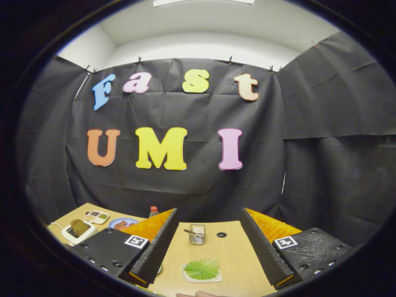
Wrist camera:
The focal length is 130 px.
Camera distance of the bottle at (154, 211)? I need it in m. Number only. 0.499
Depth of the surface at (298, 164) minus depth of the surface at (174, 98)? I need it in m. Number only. -0.188
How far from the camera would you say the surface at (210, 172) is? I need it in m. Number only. 0.825
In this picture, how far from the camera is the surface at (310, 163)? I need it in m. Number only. 0.551
